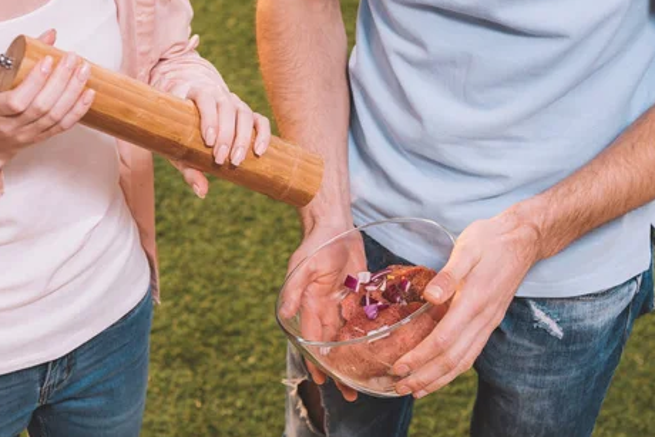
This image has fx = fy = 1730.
range to the point at [61, 249] = 5.2 feet.
range to the glass bowl = 5.3 feet.
range to the wooden pepper grinder = 4.7 feet.
range to the point at [531, 165] = 5.4 feet.
